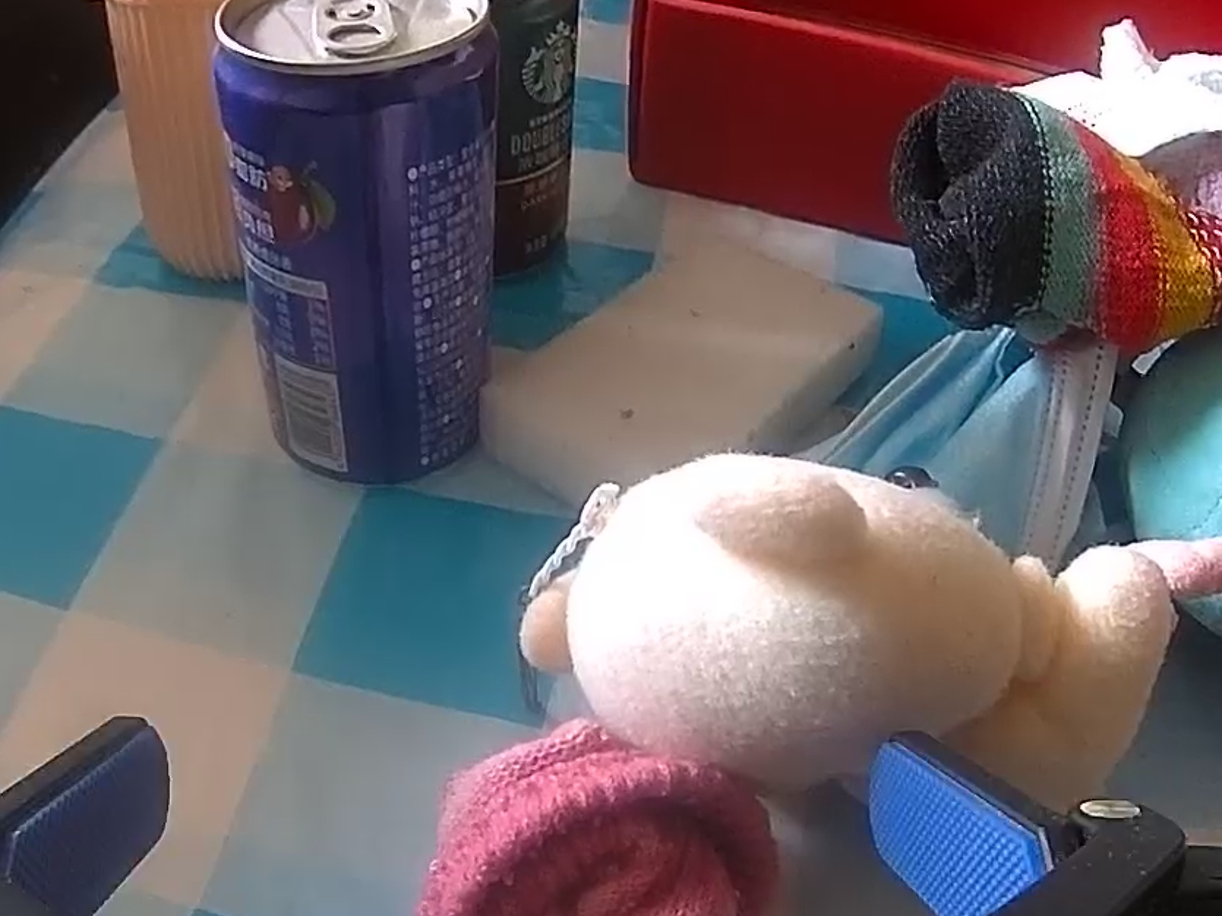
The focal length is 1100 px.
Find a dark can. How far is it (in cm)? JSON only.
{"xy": [354, 76], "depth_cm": 18.1}
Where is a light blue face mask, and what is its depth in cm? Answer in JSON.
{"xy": [1006, 420], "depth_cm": 20.6}
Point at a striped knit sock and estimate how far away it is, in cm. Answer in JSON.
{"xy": [1022, 215], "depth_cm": 17.5}
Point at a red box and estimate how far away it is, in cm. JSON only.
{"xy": [729, 70], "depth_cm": 31.4}
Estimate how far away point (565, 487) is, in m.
0.249
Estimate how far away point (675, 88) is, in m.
0.326
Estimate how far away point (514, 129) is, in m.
0.278
